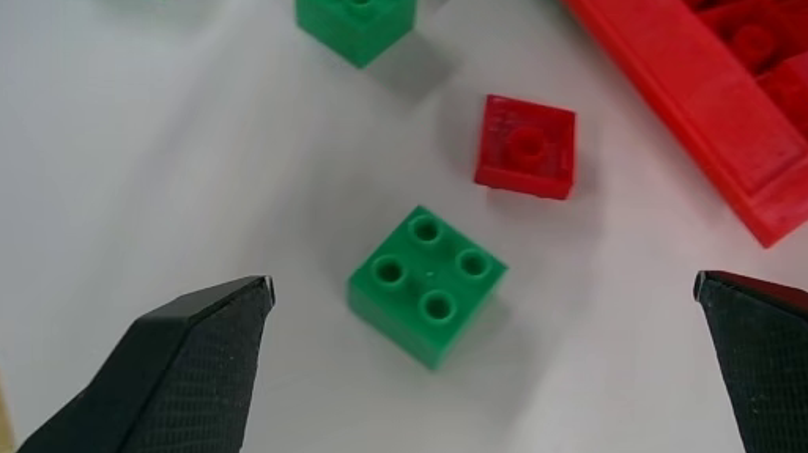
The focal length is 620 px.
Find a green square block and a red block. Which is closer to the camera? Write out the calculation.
Green square block: pixel (421, 290), depth: about 17.4 cm
Red block: pixel (528, 137), depth: about 21.6 cm
Depths: 17.4 < 21.6
Closer to the camera: green square block
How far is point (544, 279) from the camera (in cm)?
19.7
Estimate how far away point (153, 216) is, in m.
0.192
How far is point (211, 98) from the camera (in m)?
0.215
